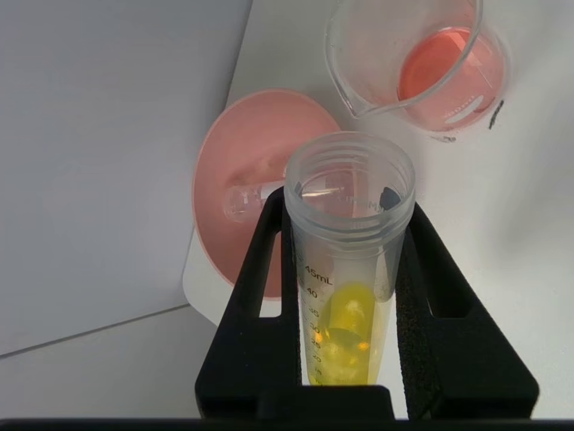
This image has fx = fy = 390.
Could you estimate how far the bowl at (x=235, y=148) is from the camera?
12.7 inches

what is distance of the spot at (x=148, y=336) to the camera
17.1 inches

Can you tell if the spot at (x=274, y=110) is more than 5 inches away from the camera? True or false?
true

So how far is the bowl at (x=235, y=148) from the spot at (x=274, y=110)?
2.0 inches

